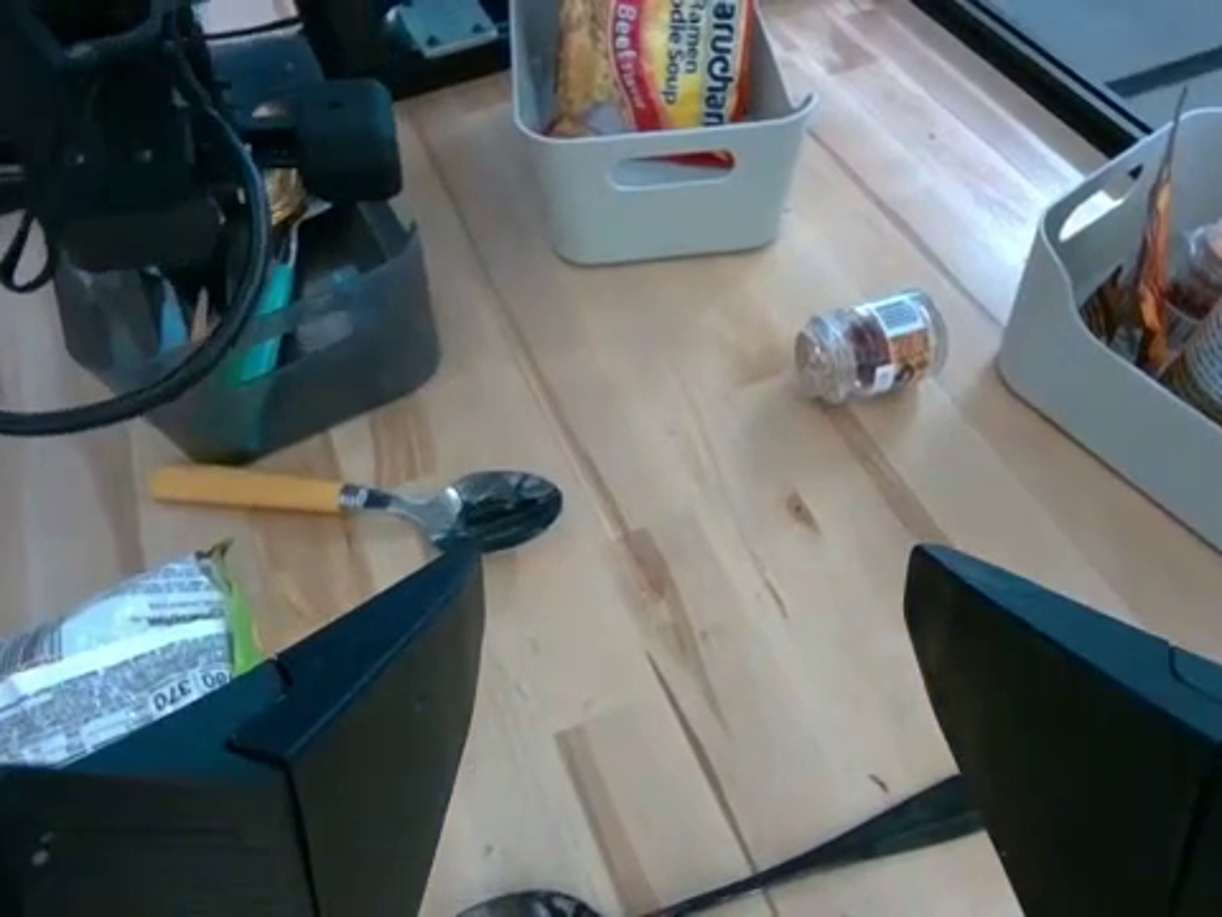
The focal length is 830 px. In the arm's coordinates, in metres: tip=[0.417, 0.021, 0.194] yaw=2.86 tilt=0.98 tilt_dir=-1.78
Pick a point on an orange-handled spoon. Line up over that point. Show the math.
Orange-handled spoon: at (375, 500)
Where the gripper would land: (726, 864)
Gap right in the picture ≈ -0.140 m
Gap up in the picture ≈ 0.139 m
Picture right, in the arm's axes = (cos(yaw), sin(yaw)) = (cos(2.86), sin(2.86)) = (-0.961, 0.278)
Picture up, in the arm's axes = (-sin(yaw), cos(yaw)) = (-0.278, -0.961)
Move = gap right * picture right + gap up * picture up = -0.140 * (-0.961, 0.278) + 0.139 * (-0.278, -0.961) = (0.096, -0.172) m
Goal = tip + move = (0.417, 0.021) + (0.096, -0.172) = (0.513, -0.151) m
Distance to move = sqrt(0.096^2 + (-0.172)^2) = 0.197 m
Lined up to begin with (within 0.02 m)? 0.197 >= 0.02, so no
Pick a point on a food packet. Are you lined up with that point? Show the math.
Food packet: at (67, 668)
Where the gripper would land: (726, 864)
Gap right in the picture ≈ -0.210 m
Gap up in the picture ≈ 0.049 m
Picture right, in the arm's axes = (cos(yaw), sin(yaw)) = (cos(2.86), sin(2.86)) = (-0.961, 0.278)
Picture up, in the arm's axes = (-sin(yaw), cos(yaw)) = (-0.278, -0.961)
Move = gap right * picture right + gap up * picture up = -0.210 * (-0.961, 0.278) + 0.049 * (-0.278, -0.961) = (0.188, -0.105) m
Goal = tip + move = (0.417, 0.021) + (0.188, -0.105) = (0.605, -0.084) m
Distance to move = sqrt(0.188^2 + (-0.105)^2) = 0.215 m
Lined up (within 0.02 m)? 0.215 >= 0.02, so no
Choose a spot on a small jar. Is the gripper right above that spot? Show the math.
Small jar: at (869, 345)
Where the gripper would land: (726, 864)
Gap right in the picture ≈ 0.072 m
Gap up in the picture ≈ 0.194 m
Picture right, in the arm's axes = (cos(yaw), sin(yaw)) = (cos(2.86), sin(2.86)) = (-0.961, 0.278)
Picture up, in the arm's axes = (-sin(yaw), cos(yaw)) = (-0.278, -0.961)
Move = gap right * picture right + gap up * picture up = 0.072 * (-0.961, 0.278) + 0.194 * (-0.278, -0.961) = (-0.123, -0.166) m
Goal = tip + move = (0.417, 0.021) + (-0.123, -0.166) = (0.294, -0.145) m
Distance to move = sqrt((-0.123)^2 + (-0.166)^2) = 0.207 m
Lined up (within 0.02 m)? 0.207 >= 0.02, so no
